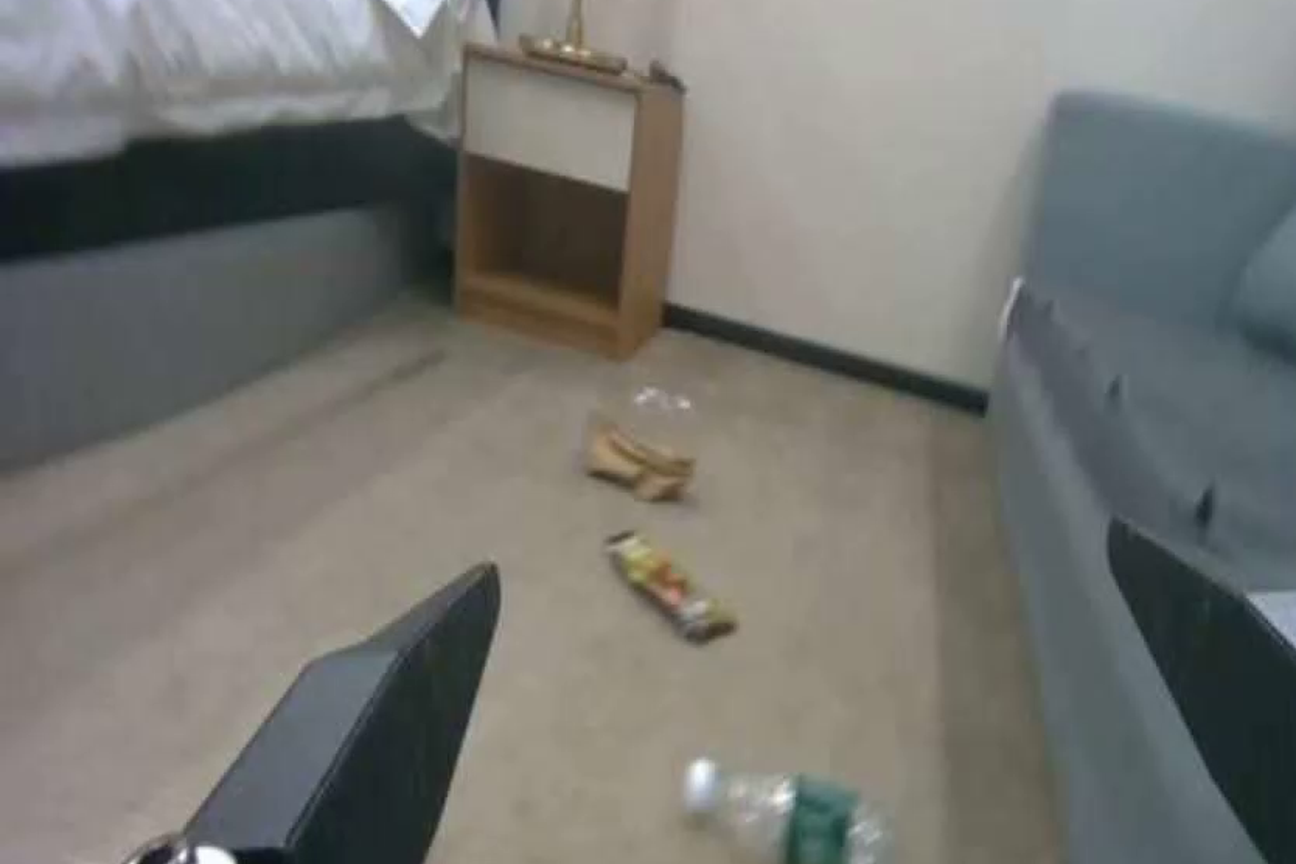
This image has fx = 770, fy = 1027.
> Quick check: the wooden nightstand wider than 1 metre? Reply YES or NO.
NO
